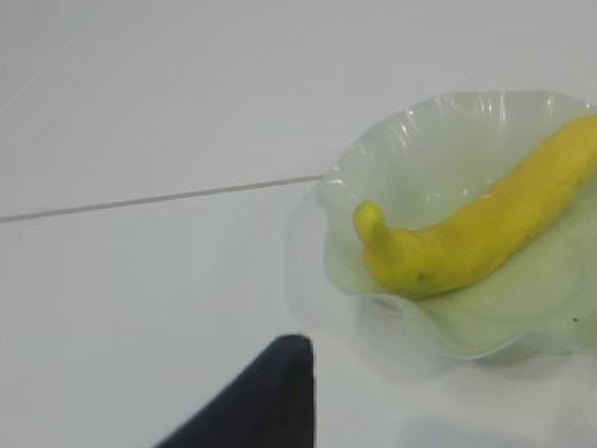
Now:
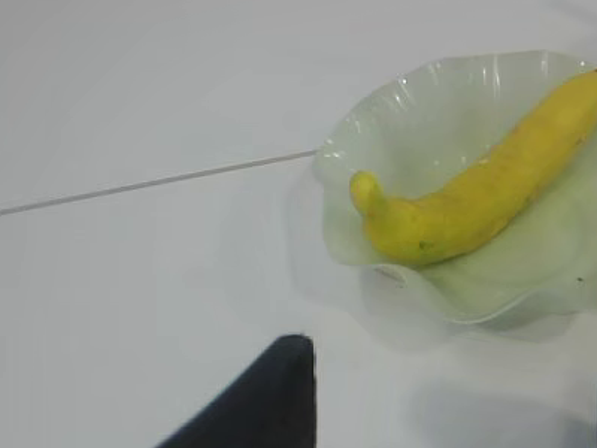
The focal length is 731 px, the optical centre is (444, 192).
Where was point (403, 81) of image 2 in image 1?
[411, 112]
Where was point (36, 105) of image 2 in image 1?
[43, 115]
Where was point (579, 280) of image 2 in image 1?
[575, 320]
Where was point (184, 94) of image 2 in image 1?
[191, 113]
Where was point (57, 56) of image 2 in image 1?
[67, 67]
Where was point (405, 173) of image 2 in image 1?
[407, 204]
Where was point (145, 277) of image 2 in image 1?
[142, 293]
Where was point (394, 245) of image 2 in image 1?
[394, 276]
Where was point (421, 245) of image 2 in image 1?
[420, 277]
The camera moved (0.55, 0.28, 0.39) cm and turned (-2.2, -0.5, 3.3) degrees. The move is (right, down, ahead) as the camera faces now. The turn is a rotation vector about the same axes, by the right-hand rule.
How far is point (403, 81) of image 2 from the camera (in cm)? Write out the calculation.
Match in image 1: (411, 112)
Lens distortion: small
With the camera's turn undone = (411, 112) rotated by (2.2, 0.5, -3.3) degrees = (412, 85)
Disparity in x = 412 - 403 = 9 px, too small to triangulate
Depth by eye ≈ 46.7 cm
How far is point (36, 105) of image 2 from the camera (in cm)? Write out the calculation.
Match in image 1: (43, 115)
Lens distortion: small
With the camera's turn undone = (43, 115) rotated by (2.2, 0.5, -3.3) degrees = (45, 110)
Disparity in x = 45 - 36 = 9 px, too small to triangulate
Depth by eye ≈ 56.6 cm
